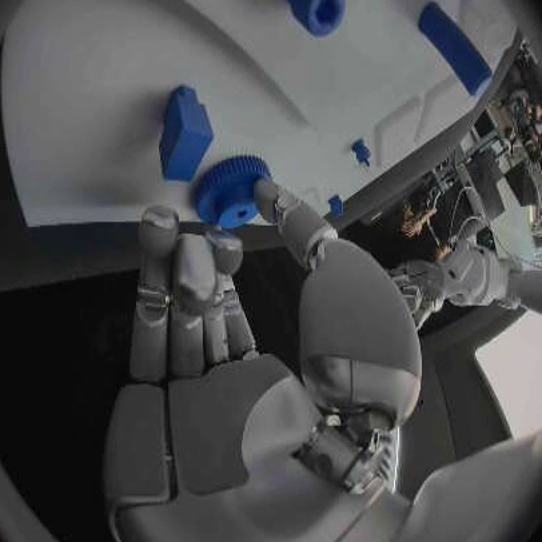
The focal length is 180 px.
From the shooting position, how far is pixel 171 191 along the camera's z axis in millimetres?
103

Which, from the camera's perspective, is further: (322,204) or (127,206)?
(322,204)

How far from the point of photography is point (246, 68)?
0.186ft

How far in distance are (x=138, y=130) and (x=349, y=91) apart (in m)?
0.111

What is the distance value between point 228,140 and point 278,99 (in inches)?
1.33

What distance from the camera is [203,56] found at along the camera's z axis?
4.5cm

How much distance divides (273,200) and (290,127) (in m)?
0.043

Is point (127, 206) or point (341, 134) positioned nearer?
point (127, 206)

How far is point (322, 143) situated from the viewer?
12.8 cm

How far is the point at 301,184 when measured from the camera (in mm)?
180

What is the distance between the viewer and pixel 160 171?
0.275ft

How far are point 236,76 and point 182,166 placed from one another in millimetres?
41

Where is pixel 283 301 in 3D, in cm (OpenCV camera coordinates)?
(6.2, 11.7, 87.7)

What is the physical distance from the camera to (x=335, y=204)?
0.256m

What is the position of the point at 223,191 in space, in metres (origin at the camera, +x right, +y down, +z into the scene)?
(-0.032, -0.043, 0.114)

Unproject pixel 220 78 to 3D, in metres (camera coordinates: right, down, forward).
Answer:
(-0.020, -0.064, 0.056)

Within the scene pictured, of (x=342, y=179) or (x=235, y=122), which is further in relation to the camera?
(x=342, y=179)

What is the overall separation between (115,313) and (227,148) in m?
0.434

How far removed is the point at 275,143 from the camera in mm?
109

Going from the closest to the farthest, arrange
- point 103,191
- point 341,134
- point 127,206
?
point 103,191 < point 127,206 < point 341,134

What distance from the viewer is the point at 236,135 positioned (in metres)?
0.089

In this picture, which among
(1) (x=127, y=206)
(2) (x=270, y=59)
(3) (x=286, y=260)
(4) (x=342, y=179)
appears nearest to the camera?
(2) (x=270, y=59)
